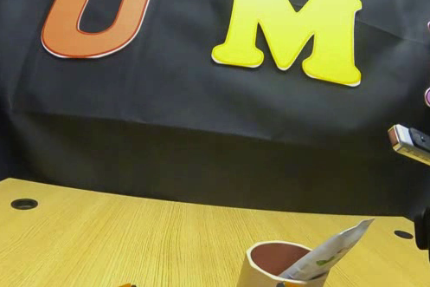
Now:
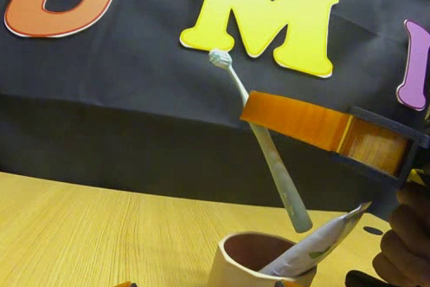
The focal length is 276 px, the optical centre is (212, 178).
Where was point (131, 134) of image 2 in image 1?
[173, 148]
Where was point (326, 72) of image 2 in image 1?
[355, 80]
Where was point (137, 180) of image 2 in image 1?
[179, 190]
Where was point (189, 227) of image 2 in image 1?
[227, 234]
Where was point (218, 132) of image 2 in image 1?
[256, 145]
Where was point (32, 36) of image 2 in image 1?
[71, 57]
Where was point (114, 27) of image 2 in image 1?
[148, 45]
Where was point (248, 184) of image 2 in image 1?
[286, 192]
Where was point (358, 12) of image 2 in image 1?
[382, 17]
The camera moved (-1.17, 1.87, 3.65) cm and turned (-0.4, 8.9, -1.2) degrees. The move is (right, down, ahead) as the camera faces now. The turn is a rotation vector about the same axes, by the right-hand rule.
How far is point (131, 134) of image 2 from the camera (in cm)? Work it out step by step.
In image 1: (173, 148)
Lens distortion: too large to triangulate
Depth by eye ≈ 50.9 cm
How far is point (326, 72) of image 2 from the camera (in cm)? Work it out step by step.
In image 1: (355, 80)
Lens distortion: too large to triangulate
Depth by eye ≈ 54.5 cm
